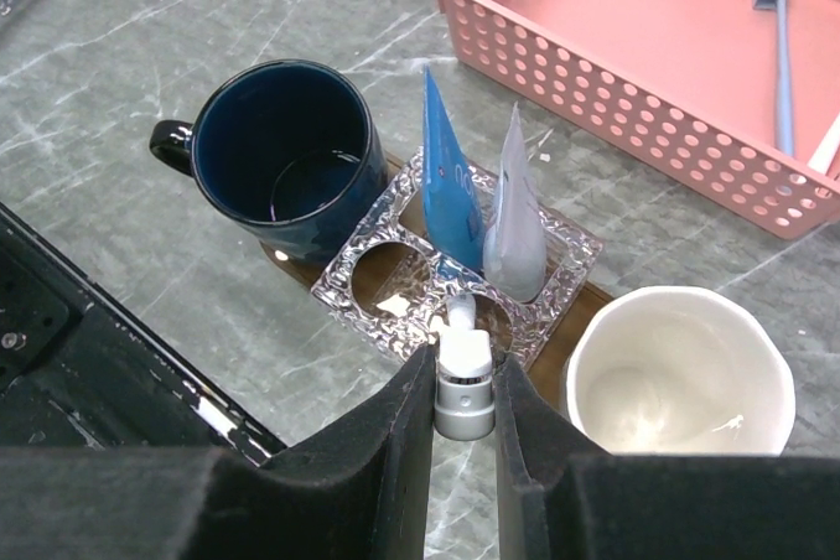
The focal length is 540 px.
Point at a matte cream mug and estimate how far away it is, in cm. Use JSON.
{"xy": [679, 383], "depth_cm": 26.4}
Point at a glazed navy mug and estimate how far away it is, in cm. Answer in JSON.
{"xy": [278, 151], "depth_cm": 32.0}
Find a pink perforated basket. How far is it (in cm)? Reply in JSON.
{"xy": [625, 86], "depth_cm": 30.5}
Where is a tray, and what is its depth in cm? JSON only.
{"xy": [373, 275], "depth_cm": 24.8}
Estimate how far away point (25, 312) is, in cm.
35.0
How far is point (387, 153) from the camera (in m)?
0.38
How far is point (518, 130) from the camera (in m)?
0.17
